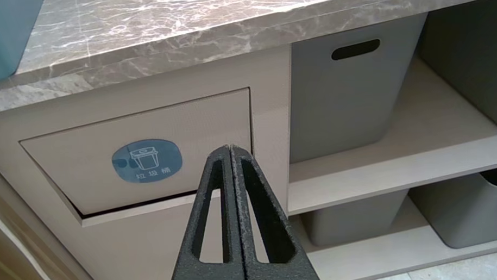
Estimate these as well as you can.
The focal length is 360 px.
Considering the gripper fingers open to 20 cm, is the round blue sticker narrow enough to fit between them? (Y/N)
Y
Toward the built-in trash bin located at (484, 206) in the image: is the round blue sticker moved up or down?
down
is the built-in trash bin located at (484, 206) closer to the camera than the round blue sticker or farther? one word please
farther
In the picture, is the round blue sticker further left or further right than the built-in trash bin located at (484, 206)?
left
